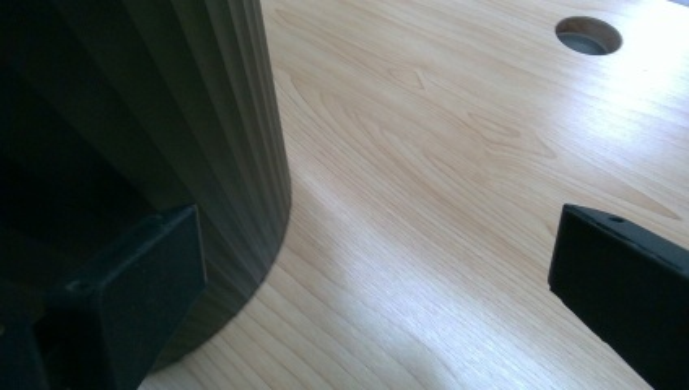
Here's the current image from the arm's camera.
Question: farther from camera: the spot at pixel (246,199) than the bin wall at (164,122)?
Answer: yes

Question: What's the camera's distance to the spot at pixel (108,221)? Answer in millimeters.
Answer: 82 mm

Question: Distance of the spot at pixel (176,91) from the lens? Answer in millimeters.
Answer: 86 mm

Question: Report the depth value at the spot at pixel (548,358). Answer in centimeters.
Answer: 16.7 cm

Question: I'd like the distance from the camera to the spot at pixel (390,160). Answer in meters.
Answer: 0.225 m

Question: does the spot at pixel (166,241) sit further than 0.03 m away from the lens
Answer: yes

